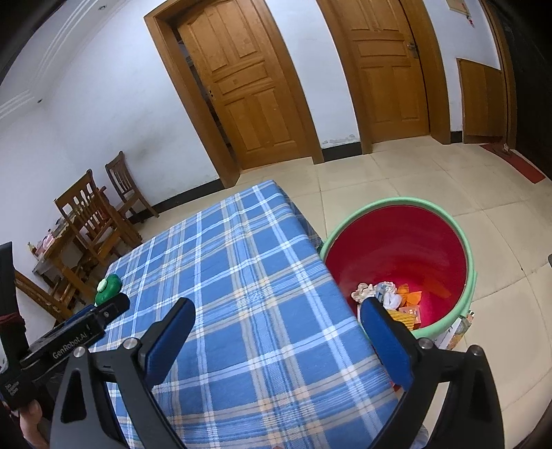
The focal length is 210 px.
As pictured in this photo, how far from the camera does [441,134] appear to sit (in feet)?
4.511

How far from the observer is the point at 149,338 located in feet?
0.234

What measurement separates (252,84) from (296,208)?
164.2 centimetres

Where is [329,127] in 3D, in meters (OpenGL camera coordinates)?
(0.434, 0.923, -1.528)

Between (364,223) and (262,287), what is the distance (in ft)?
0.711

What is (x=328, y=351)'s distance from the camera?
18.1 cm

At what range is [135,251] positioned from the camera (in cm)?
50.6

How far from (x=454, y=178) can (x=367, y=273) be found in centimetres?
129.4

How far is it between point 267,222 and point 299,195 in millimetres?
1151

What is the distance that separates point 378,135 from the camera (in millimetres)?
1683

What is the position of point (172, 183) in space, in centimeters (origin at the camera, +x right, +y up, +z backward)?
(-110.8, 60.7, -201.1)

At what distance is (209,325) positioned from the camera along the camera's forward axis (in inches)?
9.95

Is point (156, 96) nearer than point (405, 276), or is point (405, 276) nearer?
point (405, 276)

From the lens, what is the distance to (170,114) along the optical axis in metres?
1.485

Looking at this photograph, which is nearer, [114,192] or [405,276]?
[405,276]

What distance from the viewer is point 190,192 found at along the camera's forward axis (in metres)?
2.076

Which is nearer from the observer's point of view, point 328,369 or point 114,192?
point 328,369
